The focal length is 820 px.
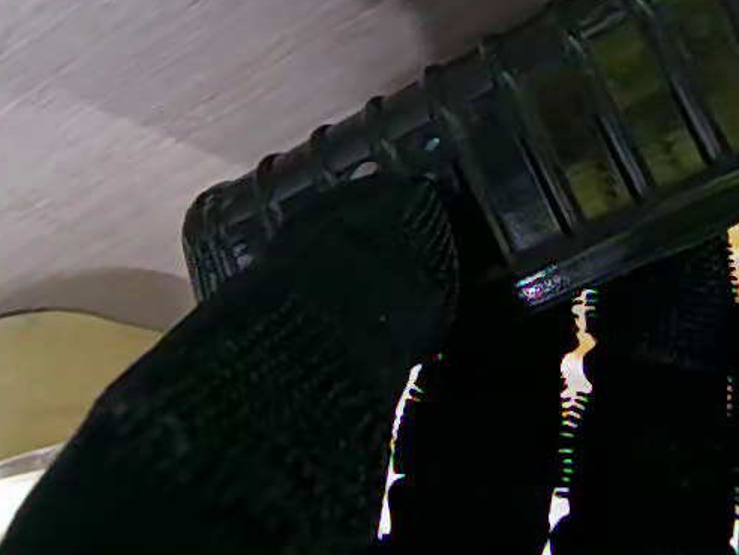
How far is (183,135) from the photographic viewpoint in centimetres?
21.1

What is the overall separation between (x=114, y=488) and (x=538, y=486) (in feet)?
0.243

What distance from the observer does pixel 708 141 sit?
0.101 metres

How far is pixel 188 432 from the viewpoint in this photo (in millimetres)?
66

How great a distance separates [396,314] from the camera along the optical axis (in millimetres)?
84

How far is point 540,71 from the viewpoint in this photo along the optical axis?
111 millimetres

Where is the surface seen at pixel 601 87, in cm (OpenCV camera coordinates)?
(3.2, -2.6, 10.7)

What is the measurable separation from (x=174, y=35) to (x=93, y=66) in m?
0.020

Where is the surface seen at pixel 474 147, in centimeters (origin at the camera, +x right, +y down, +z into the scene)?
(1.5, -1.9, 11.5)

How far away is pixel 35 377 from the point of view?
291 mm

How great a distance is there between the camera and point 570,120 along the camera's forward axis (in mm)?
109

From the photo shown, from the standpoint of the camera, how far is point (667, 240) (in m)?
0.105

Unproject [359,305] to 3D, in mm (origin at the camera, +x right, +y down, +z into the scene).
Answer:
(-1, 3, 80)

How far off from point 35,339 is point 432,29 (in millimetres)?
187

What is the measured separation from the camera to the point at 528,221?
0.112 metres
